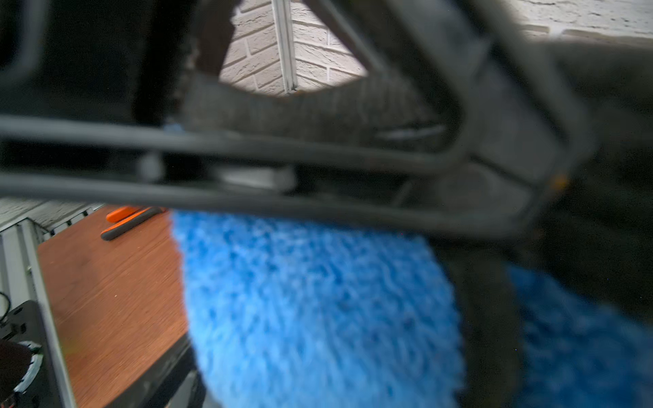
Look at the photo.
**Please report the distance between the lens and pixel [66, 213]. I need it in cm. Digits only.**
47.3

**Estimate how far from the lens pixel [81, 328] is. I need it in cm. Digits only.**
30.8

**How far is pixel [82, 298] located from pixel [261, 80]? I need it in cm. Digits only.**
63.6

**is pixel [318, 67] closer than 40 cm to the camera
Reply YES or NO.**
NO

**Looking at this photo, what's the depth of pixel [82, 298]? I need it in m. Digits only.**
0.336

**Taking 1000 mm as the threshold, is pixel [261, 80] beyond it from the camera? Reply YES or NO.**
NO

